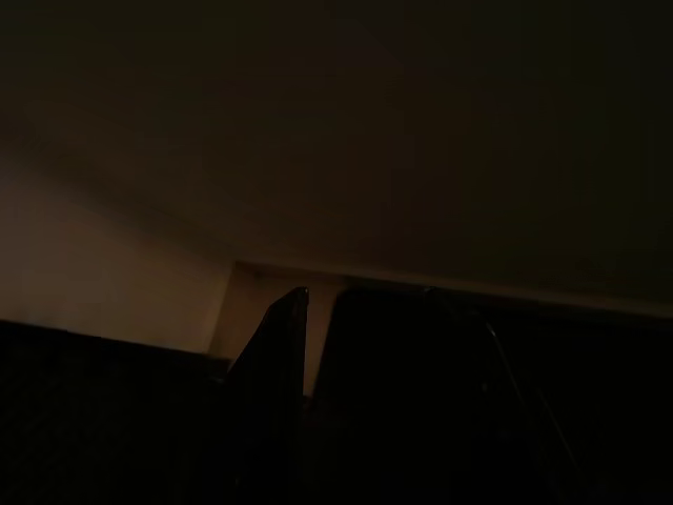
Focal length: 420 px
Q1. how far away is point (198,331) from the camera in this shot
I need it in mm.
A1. 737 mm

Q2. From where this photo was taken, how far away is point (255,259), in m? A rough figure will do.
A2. 0.79 m

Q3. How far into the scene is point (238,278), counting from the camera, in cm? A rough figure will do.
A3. 80 cm

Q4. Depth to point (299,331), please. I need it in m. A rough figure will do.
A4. 0.09 m

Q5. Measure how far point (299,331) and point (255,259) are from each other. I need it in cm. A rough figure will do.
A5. 71 cm

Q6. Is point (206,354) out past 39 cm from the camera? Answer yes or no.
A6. Yes

